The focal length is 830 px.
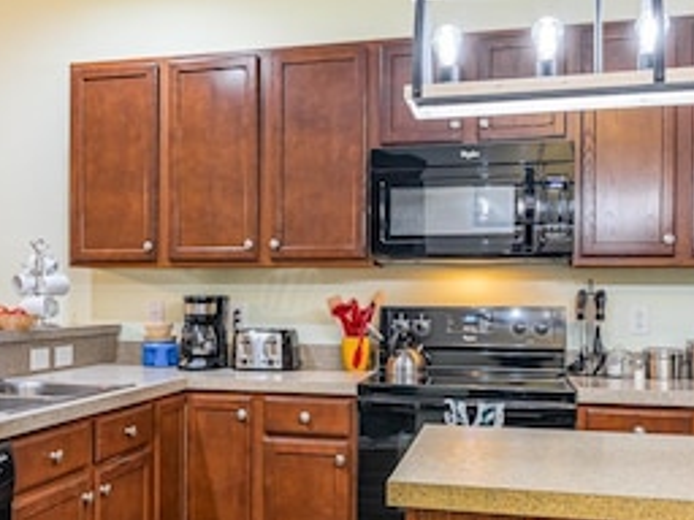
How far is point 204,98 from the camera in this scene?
3714 mm

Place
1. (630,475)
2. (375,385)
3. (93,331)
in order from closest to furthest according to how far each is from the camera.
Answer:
1. (630,475)
2. (375,385)
3. (93,331)

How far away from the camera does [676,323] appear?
367 cm

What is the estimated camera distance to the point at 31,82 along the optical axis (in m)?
4.27

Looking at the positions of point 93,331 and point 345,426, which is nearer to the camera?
point 345,426

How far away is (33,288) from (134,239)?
1.90 feet

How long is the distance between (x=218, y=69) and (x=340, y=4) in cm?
69

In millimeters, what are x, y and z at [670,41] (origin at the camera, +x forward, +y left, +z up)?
(3334, -1219, 827)

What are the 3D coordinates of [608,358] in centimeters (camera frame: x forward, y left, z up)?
(365, -110, -43)

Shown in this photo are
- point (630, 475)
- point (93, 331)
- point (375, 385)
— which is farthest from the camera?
point (93, 331)

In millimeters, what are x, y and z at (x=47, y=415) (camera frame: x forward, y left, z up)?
(2344, 883, -458)

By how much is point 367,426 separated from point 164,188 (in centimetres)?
144

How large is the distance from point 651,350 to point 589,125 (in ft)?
3.16

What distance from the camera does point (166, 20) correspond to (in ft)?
13.6

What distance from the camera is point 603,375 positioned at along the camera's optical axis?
3584 millimetres

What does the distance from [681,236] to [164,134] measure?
2216 millimetres

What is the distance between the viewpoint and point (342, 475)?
3238 millimetres

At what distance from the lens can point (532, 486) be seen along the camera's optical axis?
1.45m

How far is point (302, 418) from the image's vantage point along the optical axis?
327cm

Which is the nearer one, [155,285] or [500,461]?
[500,461]

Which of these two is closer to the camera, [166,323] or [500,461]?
[500,461]

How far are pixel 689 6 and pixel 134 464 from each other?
287cm

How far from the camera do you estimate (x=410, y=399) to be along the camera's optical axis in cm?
316
